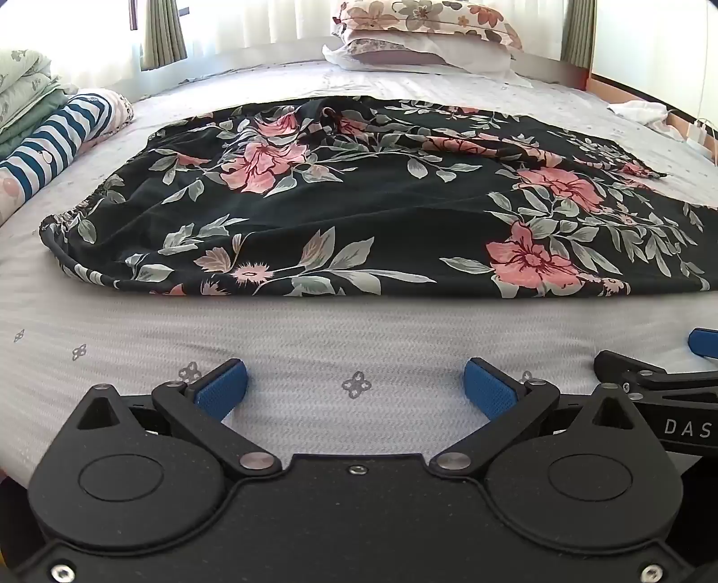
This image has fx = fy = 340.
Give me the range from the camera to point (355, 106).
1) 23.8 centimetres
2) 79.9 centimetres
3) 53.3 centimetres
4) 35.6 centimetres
4

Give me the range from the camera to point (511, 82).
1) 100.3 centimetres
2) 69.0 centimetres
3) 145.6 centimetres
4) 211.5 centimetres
1

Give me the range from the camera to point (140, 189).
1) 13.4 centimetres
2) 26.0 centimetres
2

